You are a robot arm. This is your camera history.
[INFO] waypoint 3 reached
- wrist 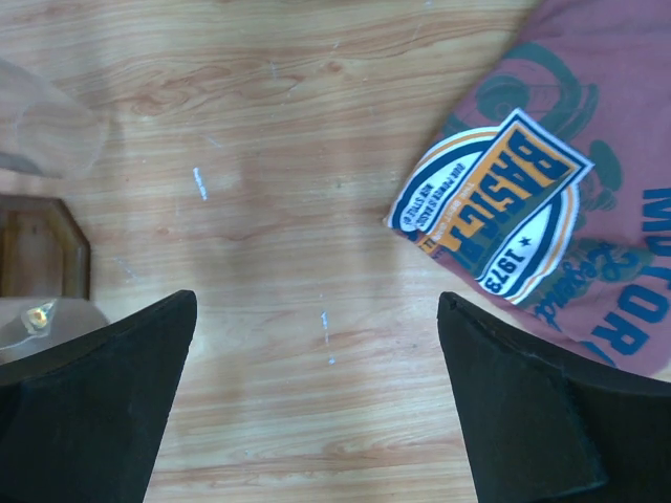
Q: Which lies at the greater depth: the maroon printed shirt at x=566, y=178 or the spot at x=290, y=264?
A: the spot at x=290, y=264
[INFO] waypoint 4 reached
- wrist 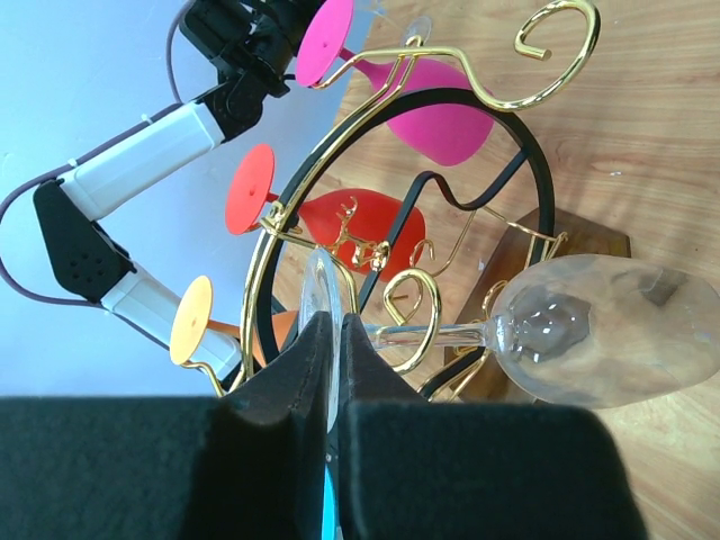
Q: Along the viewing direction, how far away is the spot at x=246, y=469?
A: 4.4 cm
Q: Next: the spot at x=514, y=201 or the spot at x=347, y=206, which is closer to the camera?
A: the spot at x=347, y=206
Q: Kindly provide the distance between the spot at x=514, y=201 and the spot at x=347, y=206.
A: 20.6 cm
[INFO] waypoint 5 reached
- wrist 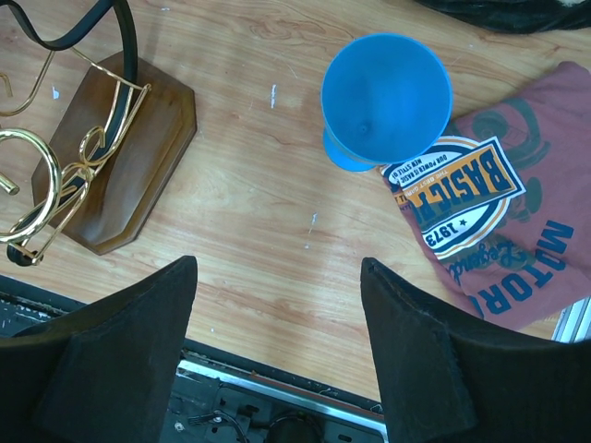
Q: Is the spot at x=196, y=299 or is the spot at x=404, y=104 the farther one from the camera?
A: the spot at x=196, y=299
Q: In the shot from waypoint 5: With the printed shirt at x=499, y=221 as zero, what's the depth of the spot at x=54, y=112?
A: 5.5 cm
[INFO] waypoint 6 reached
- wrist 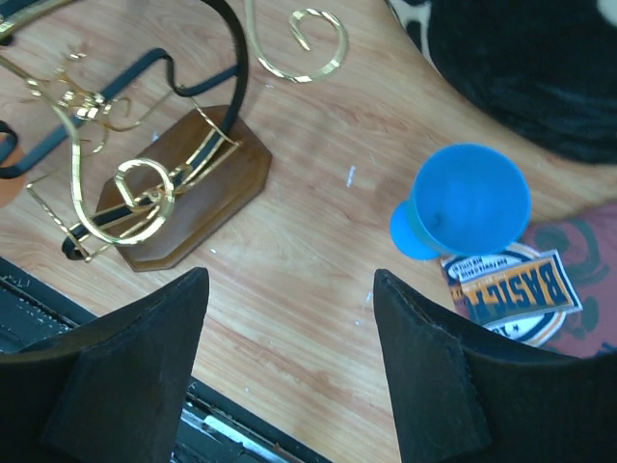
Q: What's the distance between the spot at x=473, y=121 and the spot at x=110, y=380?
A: 47.3 cm
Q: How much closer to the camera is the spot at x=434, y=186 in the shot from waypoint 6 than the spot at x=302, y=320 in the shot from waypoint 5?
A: 6.3 cm
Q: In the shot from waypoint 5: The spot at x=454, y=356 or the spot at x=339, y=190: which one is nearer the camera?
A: the spot at x=454, y=356
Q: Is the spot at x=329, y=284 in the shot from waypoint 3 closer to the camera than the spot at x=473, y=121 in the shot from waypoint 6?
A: yes
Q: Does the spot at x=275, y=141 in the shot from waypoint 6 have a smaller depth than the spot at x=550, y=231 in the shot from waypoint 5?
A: no
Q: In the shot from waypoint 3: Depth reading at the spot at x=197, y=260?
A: 31.9 cm
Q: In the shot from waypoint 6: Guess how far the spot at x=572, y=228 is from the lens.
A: 39.1 cm
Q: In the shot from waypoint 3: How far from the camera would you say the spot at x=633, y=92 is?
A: 26.2 cm
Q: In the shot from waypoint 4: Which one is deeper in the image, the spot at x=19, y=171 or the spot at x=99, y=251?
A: the spot at x=19, y=171
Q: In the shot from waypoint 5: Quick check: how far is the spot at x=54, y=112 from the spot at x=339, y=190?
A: 34.3 cm
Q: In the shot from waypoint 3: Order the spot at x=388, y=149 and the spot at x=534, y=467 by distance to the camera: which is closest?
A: the spot at x=534, y=467
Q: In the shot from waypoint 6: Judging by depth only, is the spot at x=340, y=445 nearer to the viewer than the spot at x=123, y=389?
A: no
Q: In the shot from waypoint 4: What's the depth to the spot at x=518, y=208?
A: 47.2 cm
